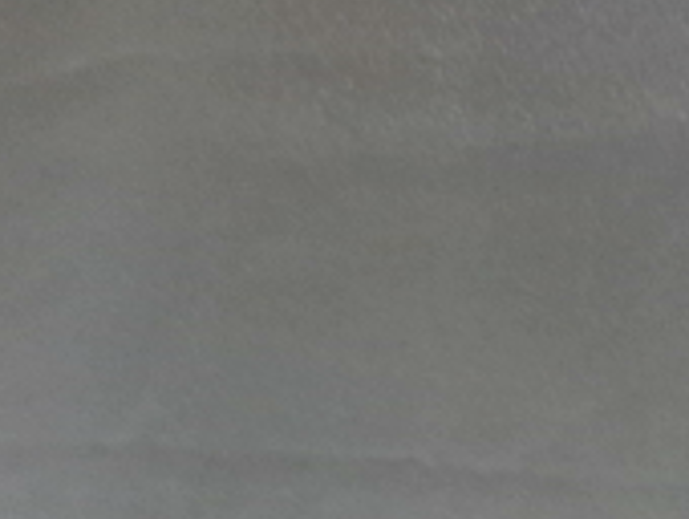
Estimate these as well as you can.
(1) Range to the spot at (642, 379)? (in meters)
Solution: ~0.360 m
(2) What's the distance between the spot at (577, 354) and the spot at (14, 350)? (in meters)
Solution: ~0.201 m
(3) Is the gap between the camera and the spot at (14, 350) smaller than 0.3 m?
Solution: no
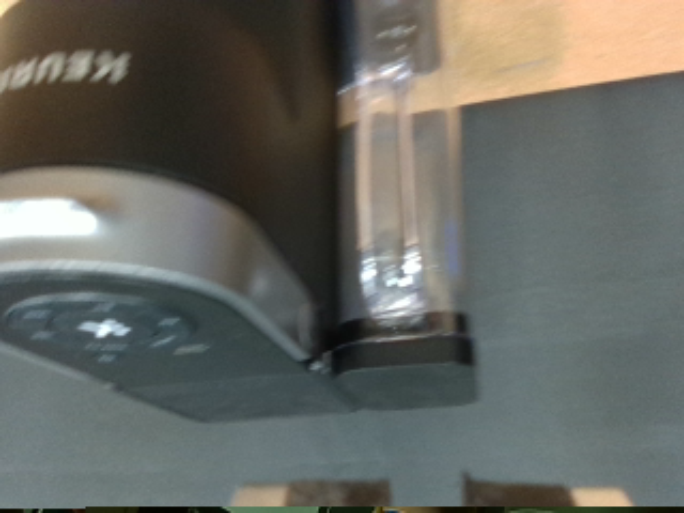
(4) Range to the spot at (616, 287)? (in meters)
Solution: ~0.544 m
(5) What's the distance between the spot at (148, 73) and the spot at (276, 125)? (in meters)
Solution: ~0.073 m
(6) Is the gap between the camera and the spot at (187, 494) smaller than 0.8 m?
Solution: yes
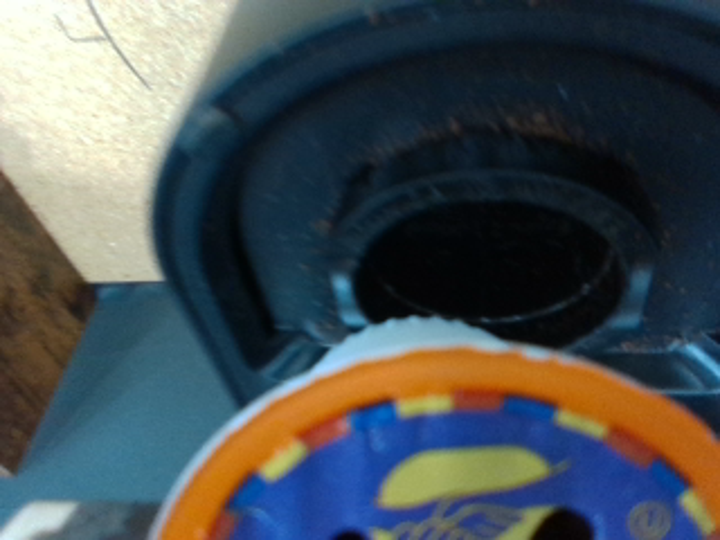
(7) Range to the spot at (415, 142)? (in meters)
Solution: ~0.110 m
(8) What's the distance between the spot at (415, 142) and the spot at (649, 32)? (in meters)
Solution: ~0.039 m
(9) Is the gap between the camera and the spot at (340, 138) smaller than 0.2 m?
Solution: yes
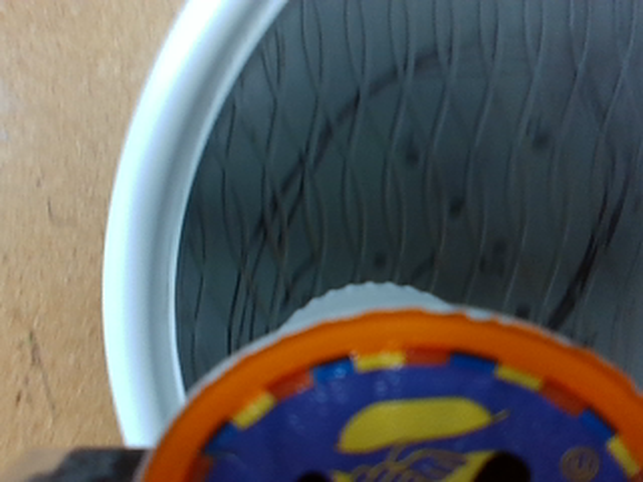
(10) Range to the spot at (171, 266)? (in meters)
Solution: ~0.158 m
(11) What's the distance between the spot at (515, 306) and the spot at (171, 266)? (in meters)
Solution: ~0.089 m
(12) Is the gap between the camera and the spot at (7, 137) smaller than 0.24 m?
Solution: no
